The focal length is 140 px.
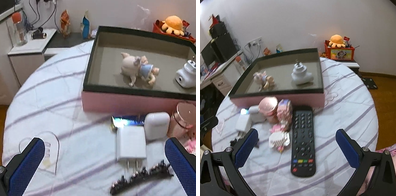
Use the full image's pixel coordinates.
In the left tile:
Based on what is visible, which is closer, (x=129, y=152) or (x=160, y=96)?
(x=129, y=152)

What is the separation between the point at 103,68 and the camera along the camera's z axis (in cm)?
32.0

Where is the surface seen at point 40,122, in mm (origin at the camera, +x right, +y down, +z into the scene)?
(-95, 40, 225)

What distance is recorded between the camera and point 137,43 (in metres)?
0.378

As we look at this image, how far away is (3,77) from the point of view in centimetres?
89.8

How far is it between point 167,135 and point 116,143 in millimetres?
90

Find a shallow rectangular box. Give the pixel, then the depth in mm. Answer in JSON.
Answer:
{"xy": [154, 104], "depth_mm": 221}

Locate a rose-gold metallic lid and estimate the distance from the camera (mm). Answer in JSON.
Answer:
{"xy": [186, 121], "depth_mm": 181}

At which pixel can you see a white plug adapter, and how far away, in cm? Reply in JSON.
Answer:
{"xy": [189, 76], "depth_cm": 26.6}

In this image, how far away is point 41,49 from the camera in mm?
921

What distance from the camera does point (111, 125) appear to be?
9.01 inches

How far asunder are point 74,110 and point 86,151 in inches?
3.01

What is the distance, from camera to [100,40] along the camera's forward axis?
38.2cm

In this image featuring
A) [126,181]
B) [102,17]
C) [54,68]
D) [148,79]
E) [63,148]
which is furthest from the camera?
[102,17]

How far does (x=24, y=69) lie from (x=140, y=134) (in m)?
1.082

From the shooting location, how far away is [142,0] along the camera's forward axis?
93.2cm

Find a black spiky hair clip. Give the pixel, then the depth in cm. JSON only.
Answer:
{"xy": [140, 180], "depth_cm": 16.4}

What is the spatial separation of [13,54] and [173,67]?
1035 mm

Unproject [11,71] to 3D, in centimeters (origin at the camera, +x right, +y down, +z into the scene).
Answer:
(-69.6, -21.3, 100.6)

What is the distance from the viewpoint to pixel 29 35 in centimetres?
107.0

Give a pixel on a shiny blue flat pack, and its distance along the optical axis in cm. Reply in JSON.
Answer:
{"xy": [127, 120], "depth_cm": 22.2}

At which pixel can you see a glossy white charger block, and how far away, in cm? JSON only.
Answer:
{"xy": [132, 146], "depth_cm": 18.6}

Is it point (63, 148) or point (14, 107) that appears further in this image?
point (14, 107)
